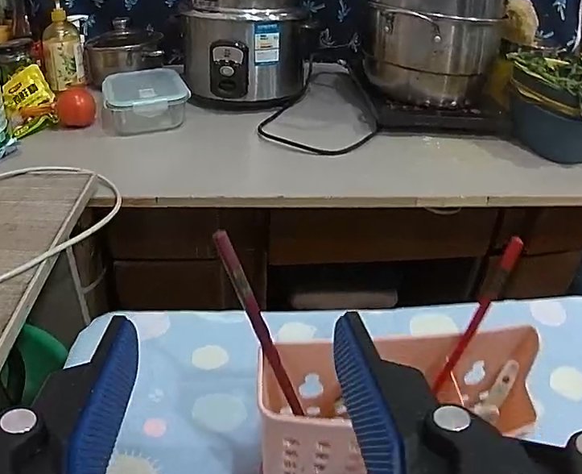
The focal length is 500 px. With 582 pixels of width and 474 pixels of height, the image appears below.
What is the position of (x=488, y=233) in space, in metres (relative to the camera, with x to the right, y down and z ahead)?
(0.371, -0.001, 0.878)

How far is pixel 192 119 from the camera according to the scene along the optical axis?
877 mm

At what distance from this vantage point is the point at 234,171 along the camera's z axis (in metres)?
0.716

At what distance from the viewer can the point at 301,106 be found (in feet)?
3.123

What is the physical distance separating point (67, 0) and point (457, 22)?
3.000ft

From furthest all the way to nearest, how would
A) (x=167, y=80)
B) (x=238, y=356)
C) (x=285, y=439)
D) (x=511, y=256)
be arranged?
(x=167, y=80), (x=238, y=356), (x=511, y=256), (x=285, y=439)

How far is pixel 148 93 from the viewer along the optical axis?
79.7 centimetres

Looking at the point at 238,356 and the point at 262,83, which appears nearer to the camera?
the point at 238,356

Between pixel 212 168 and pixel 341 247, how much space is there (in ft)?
0.854

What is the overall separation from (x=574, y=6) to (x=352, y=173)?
0.801m

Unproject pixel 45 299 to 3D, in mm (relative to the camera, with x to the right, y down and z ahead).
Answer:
(-383, 105, 709)

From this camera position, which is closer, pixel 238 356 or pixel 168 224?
pixel 238 356

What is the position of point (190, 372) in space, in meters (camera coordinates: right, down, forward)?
(-0.094, 0.131, 0.455)

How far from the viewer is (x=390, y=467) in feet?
0.258

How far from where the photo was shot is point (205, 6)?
32.01 inches

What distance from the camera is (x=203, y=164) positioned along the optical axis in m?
0.734

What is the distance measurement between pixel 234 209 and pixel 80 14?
24.82 inches

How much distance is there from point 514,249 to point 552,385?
0.784ft

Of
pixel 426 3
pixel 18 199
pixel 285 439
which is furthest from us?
pixel 426 3

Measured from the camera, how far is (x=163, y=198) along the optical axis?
0.651 m

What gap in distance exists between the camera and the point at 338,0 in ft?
3.547

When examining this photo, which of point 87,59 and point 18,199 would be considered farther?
point 87,59

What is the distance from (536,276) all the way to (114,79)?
0.942m
